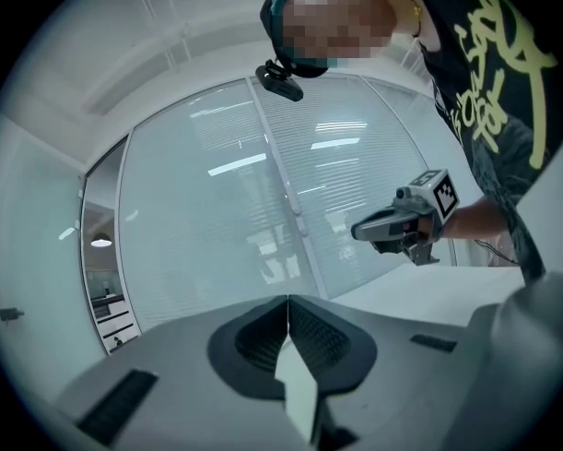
The depth of point (287, 281) is 20.7 inches.
Along the camera's viewing axis, point (272, 178) is 22.8 inches out.
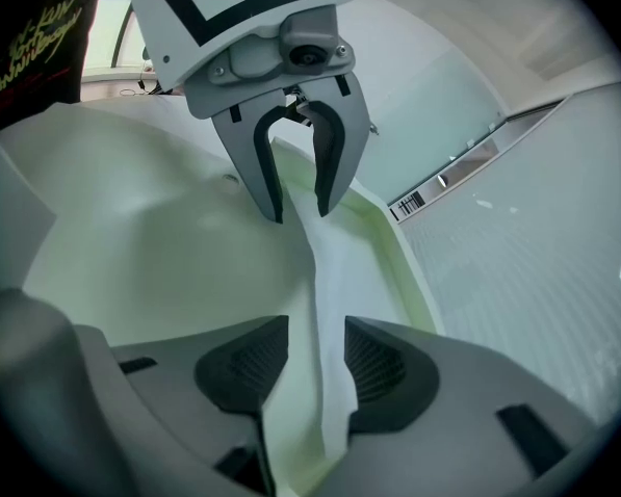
The depth of point (317, 108) is 3.1 inches.
Along the camera's viewing axis, point (255, 173) is 4.1 inches out.
